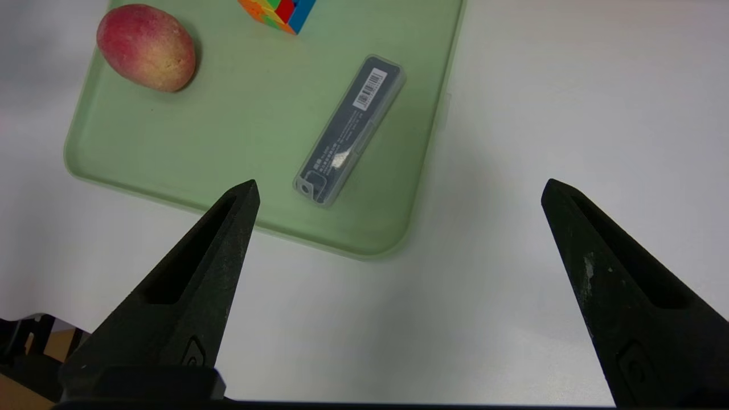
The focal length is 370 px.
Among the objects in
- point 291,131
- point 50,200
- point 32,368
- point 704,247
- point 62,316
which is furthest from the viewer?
point 32,368

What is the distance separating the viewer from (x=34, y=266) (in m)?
0.392

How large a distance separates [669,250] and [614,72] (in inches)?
4.93

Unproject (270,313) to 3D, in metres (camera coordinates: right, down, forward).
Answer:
(-0.080, 0.087, 0.304)

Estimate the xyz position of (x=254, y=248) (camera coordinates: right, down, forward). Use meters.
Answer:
(-0.097, 0.035, 0.317)

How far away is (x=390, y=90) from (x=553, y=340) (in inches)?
8.28

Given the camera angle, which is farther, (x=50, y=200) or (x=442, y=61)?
(x=50, y=200)

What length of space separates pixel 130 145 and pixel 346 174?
0.243m

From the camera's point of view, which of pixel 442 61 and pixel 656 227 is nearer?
pixel 656 227

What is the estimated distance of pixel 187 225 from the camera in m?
0.341

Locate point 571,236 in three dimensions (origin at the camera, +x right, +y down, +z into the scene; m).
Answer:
(0.055, 0.008, 0.099)

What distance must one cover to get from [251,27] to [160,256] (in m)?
0.233

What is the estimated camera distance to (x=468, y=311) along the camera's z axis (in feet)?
0.853

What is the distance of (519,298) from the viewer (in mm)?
252

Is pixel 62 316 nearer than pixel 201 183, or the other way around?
pixel 201 183

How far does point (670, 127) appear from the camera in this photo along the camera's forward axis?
0.240m

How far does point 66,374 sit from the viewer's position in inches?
2.29

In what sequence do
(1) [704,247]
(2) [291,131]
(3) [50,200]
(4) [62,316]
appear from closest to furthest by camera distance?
(1) [704,247], (2) [291,131], (4) [62,316], (3) [50,200]

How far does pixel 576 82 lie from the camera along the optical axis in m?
0.262

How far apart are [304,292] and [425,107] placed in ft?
0.577

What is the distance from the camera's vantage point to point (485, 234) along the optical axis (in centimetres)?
26.4

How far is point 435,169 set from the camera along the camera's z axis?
0.281 metres

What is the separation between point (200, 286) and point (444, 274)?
21.4 cm
